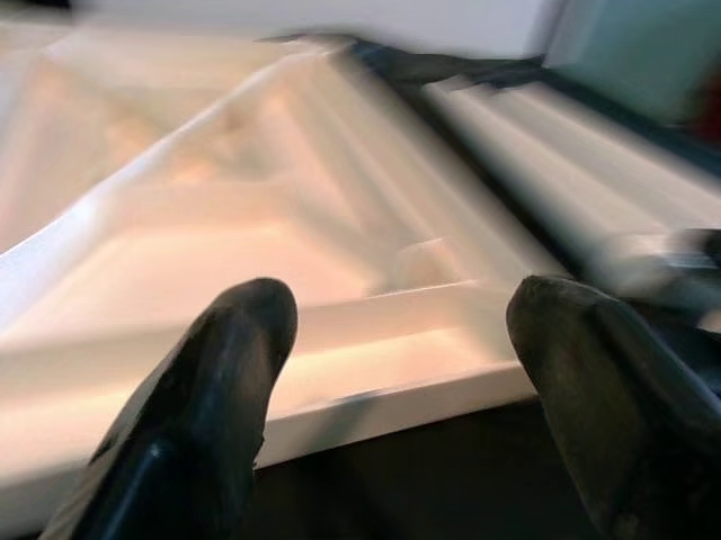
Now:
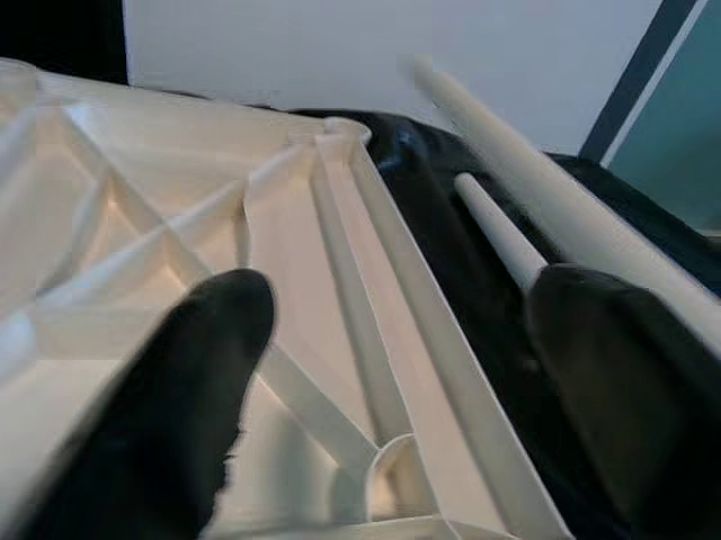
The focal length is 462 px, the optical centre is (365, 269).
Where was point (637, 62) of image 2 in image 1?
out of view
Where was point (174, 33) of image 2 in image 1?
out of view
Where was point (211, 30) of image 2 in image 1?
out of view
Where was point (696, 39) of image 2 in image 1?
out of view
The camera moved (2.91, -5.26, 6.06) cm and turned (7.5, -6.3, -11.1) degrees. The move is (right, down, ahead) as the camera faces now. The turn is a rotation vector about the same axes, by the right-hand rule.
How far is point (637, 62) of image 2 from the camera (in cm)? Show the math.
Same point in image 1: out of view, so can't triangulate
Depth ≈ 72.6 cm
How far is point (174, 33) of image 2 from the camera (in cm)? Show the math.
Same point in image 1: out of view, so can't triangulate
Depth ≈ 51.1 cm
